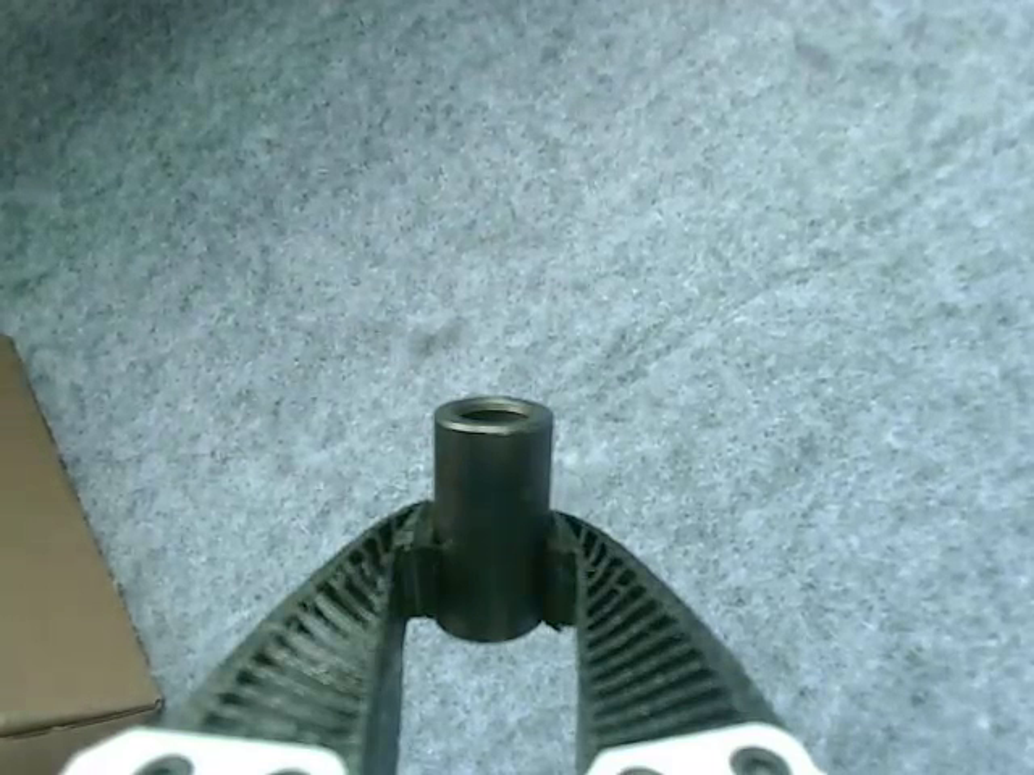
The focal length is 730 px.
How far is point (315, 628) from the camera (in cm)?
9.0
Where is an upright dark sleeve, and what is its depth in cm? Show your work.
Position in the image: (493, 502)
Edge pixels: (489, 642), (493, 398)
Size in pixels = √((493 - 489)² + (642 - 398)²) = 244 px
Actual size ≈ 3.7 cm
Depth = focal length · actual size / size in pixels = 730 · 3.7 / 244 = 11.1 cm
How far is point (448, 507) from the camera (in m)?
0.11
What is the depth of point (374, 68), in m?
0.24
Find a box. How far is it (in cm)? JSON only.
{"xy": [50, 612], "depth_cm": 19.2}
